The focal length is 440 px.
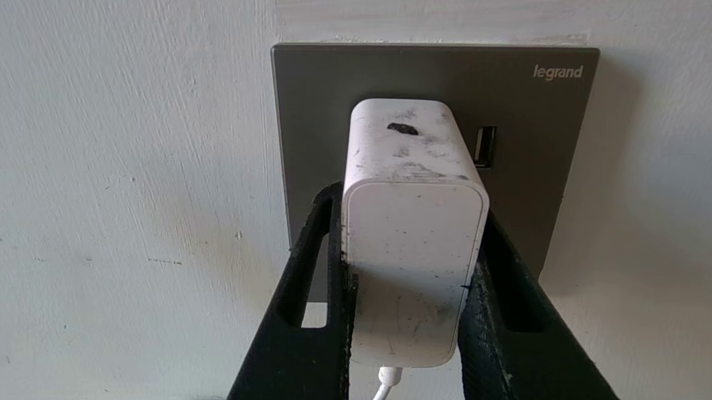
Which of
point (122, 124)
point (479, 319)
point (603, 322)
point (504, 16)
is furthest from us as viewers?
point (603, 322)

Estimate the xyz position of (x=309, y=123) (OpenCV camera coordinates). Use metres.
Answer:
(-0.014, -0.024, 0.136)

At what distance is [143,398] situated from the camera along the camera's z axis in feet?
0.717

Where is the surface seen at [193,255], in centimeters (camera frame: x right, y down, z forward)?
(-6.6, 2.3, 17.7)

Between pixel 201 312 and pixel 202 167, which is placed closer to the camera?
pixel 202 167

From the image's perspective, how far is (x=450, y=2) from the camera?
0.128m

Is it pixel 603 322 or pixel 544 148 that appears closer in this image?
pixel 544 148

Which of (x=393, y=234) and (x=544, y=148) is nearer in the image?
(x=393, y=234)

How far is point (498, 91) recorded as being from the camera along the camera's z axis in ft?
0.424

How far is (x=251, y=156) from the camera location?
0.155m

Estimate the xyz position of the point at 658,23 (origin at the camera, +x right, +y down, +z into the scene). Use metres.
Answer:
(0.089, -0.052, 0.128)

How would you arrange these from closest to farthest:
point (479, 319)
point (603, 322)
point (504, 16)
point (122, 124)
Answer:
point (479, 319)
point (504, 16)
point (122, 124)
point (603, 322)

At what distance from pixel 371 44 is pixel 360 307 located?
75mm

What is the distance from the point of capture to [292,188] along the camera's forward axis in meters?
0.147

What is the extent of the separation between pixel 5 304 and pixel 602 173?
25.6cm

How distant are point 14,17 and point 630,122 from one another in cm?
20.2

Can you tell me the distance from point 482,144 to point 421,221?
0.056 meters

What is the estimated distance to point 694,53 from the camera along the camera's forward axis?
0.431 ft

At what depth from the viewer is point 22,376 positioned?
0.217m

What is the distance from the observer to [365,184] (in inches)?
3.48

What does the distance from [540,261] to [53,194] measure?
18.6cm

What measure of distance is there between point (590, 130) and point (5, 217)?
222 mm

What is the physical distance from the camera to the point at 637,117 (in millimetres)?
141
